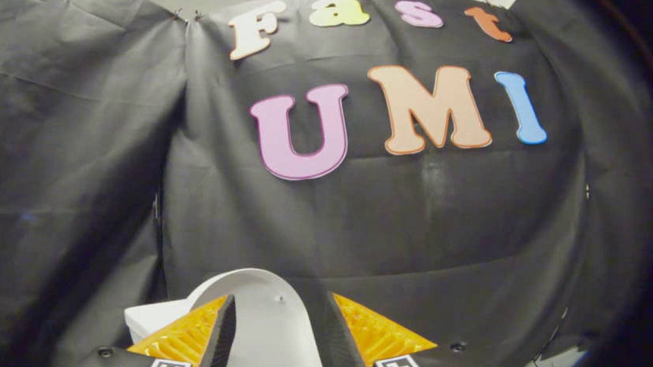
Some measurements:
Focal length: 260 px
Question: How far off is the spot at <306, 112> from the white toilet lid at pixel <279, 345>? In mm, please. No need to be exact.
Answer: My estimate is 683 mm.

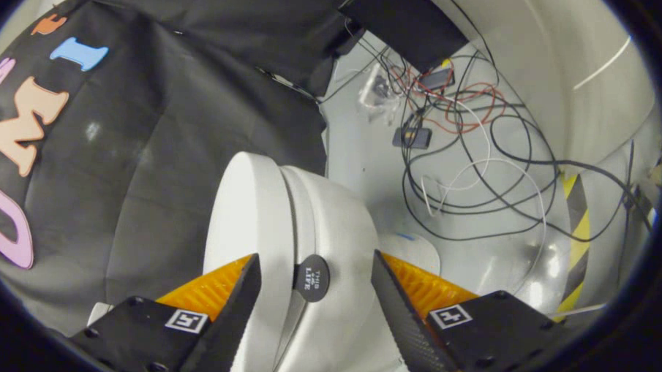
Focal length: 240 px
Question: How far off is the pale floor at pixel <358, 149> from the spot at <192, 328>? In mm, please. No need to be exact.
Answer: My estimate is 729 mm.

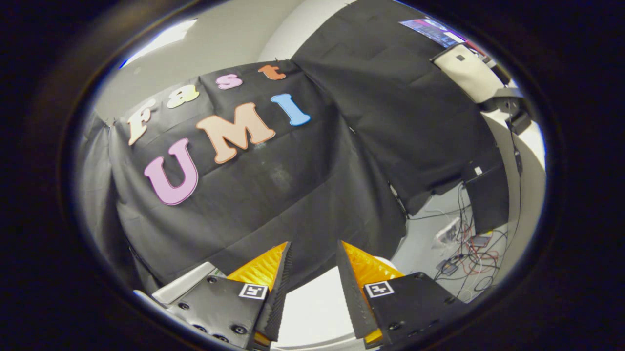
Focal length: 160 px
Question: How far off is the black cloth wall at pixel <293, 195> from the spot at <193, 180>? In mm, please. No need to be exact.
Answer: My estimate is 481 mm.

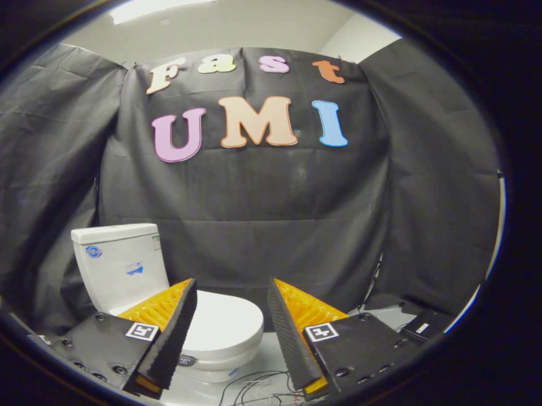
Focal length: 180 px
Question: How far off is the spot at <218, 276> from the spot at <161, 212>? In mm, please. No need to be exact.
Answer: My estimate is 437 mm.

